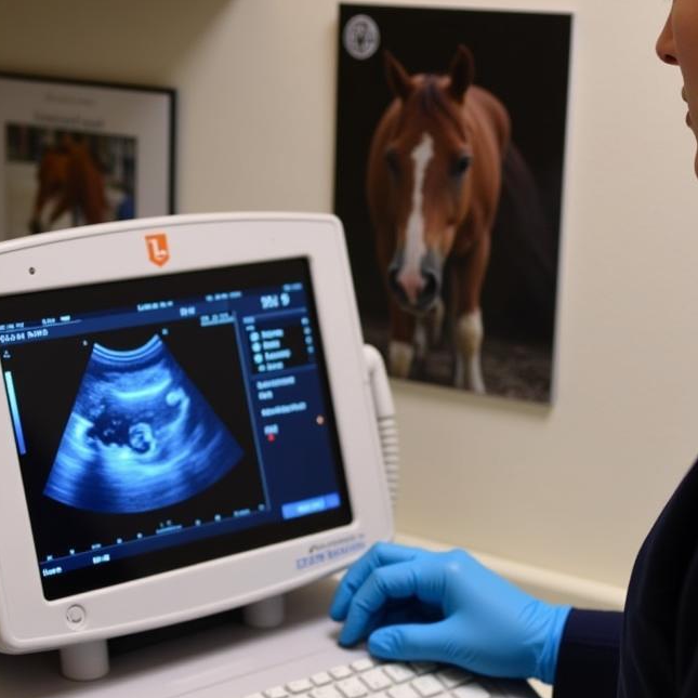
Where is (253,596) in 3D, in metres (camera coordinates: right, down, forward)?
(-0.07, 0.18, 1.05)

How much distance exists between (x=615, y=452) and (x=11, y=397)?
0.61 m

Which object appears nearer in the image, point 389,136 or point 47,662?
point 47,662

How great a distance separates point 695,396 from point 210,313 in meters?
0.47

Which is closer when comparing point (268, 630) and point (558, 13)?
point (268, 630)

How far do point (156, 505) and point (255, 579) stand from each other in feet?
0.32

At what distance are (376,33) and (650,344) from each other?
1.34 ft

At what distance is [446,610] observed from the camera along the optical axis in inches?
43.2

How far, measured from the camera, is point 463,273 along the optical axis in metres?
1.39

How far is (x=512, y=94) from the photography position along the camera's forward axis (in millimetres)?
1340

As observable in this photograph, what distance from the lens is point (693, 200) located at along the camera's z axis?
1.25 meters

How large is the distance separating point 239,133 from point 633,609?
929mm

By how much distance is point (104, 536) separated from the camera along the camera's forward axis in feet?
3.23

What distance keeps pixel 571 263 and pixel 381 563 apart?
370 mm

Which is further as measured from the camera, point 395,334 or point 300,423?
point 395,334

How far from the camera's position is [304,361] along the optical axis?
43.7 inches

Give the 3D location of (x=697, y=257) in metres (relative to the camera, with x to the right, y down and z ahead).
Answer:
(0.31, -0.08, 1.25)

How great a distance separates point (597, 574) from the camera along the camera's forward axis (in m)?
1.36

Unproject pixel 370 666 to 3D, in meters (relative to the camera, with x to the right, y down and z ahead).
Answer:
(0.02, 0.24, 1.05)

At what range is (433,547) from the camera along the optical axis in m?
1.45

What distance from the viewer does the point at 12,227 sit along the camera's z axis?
5.44 feet
